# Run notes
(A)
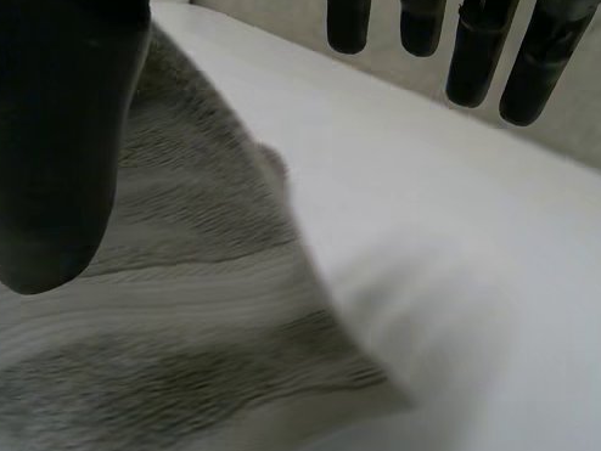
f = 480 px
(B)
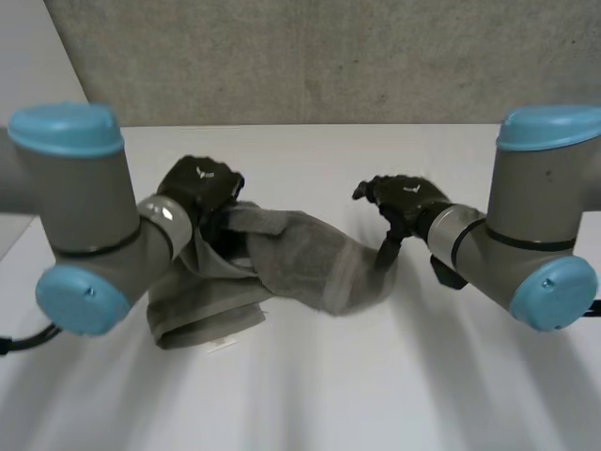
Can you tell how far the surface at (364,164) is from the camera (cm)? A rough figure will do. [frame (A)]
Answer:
Looks like 45 cm.
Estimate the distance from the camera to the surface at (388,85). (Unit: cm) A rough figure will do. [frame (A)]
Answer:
I'd estimate 68 cm.
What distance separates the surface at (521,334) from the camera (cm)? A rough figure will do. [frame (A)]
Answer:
Maybe 29 cm.
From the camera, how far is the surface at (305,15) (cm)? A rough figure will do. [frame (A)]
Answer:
Approximately 75 cm.
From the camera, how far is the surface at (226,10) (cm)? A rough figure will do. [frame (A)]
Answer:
Roughly 85 cm from the viewpoint.
